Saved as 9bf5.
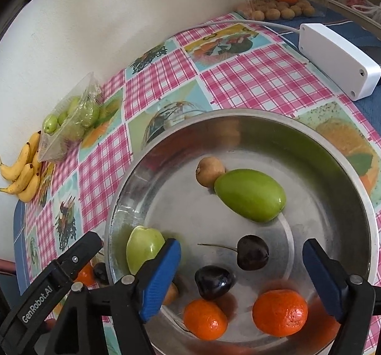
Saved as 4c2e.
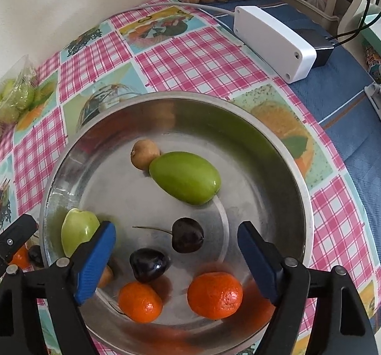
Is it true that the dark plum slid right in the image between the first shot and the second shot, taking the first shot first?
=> no
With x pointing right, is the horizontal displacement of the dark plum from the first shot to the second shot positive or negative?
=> negative
